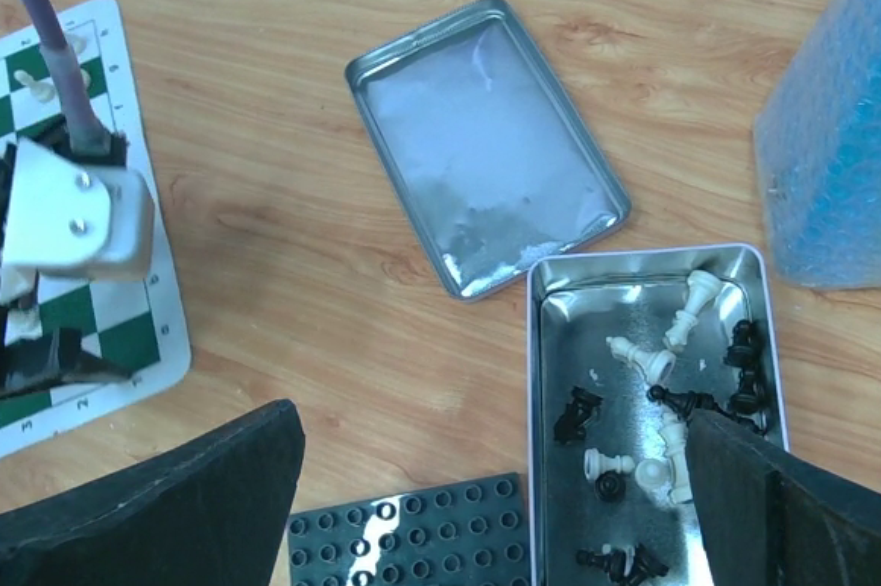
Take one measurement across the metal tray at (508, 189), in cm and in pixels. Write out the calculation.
Real size ≈ 12.3 cm
Opposite edges: (395, 190), (569, 100)
Size in pixels = √((569 − 395)² + (190 − 100)²) = 196 px
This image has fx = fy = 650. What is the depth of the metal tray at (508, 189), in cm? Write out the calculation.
Distance from the camera = focal length × real size / size in pixels = 650 × 12.3 / 196 = 40.8 cm
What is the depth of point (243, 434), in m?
0.12
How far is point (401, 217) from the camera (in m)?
0.40
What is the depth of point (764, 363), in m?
0.32
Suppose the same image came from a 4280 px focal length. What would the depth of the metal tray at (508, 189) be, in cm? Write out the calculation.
Distance from the camera = focal length × real size / size in pixels = 4280 × 12.3 / 196 = 268.6 cm
